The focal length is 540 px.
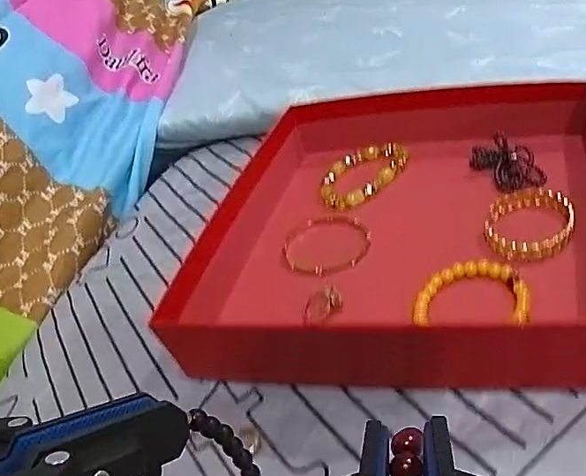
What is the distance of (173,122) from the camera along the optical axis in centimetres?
54.9

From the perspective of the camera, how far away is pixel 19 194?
493 mm

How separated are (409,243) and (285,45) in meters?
0.36

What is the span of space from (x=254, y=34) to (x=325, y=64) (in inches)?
8.01

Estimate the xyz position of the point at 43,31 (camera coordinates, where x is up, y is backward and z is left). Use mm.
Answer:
(247, -571, 305)

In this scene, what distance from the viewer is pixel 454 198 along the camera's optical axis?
0.36 metres

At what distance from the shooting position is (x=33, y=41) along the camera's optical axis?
55.3cm

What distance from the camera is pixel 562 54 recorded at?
42.0cm

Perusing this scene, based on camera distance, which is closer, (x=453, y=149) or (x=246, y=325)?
(x=246, y=325)

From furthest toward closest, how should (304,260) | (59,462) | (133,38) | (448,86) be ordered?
1. (133,38)
2. (448,86)
3. (304,260)
4. (59,462)

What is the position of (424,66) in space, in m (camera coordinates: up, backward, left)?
(0.156, -0.466, -0.112)

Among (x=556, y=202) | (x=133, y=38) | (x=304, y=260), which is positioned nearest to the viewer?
(x=556, y=202)

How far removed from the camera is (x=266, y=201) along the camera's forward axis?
40.6 cm

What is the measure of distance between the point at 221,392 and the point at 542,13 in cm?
48.9

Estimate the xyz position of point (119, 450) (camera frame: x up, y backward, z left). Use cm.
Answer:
(-5.5, -13.5, 4.9)

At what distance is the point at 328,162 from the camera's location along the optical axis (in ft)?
1.46

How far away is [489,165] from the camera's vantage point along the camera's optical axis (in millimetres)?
372

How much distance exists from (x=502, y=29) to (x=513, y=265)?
0.31 metres

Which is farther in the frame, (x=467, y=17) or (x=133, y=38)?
(x=133, y=38)

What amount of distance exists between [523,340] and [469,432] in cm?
5.3

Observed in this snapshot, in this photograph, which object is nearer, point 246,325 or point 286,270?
point 246,325

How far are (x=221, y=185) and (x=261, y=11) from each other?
425 mm

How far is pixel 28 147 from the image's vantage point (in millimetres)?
506
